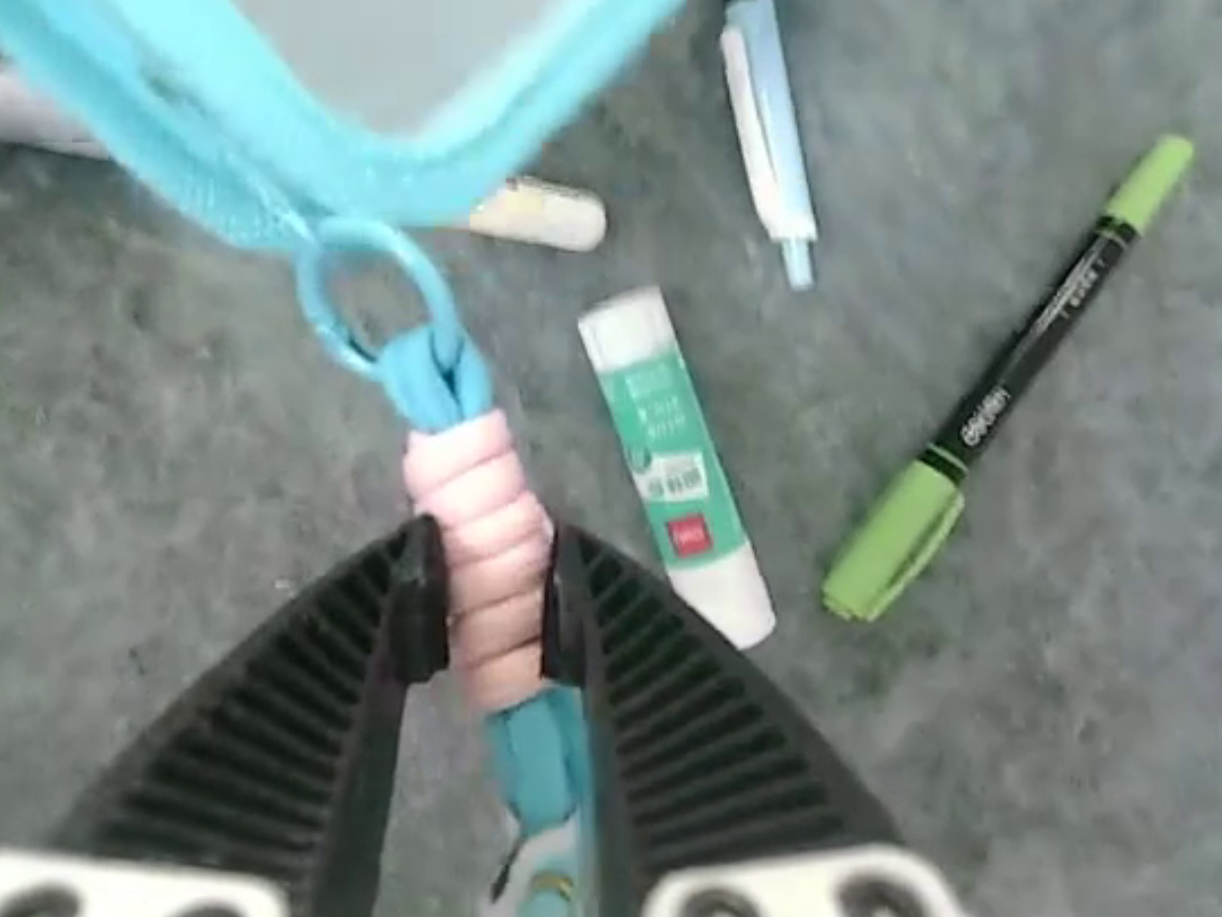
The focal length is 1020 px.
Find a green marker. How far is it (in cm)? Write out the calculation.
Location: (1006, 385)
Endpoints: (839, 615), (1194, 153)
Apparent span = sqrt((1194 - 839)^2 + (615 - 153)^2) = 583 px
Real span ≈ 14.5 cm
Depth = focal length * real span / apparent span = 1020 * 14.5 / 583 = 25.4 cm
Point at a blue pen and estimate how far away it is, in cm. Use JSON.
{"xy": [766, 105], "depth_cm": 22.7}
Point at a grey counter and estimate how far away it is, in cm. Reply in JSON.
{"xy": [1107, 760], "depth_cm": 26.7}
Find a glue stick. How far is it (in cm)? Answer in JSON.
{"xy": [676, 466], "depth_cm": 22.9}
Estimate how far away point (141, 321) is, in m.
0.22
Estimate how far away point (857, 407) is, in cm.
24.8
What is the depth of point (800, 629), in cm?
25.0
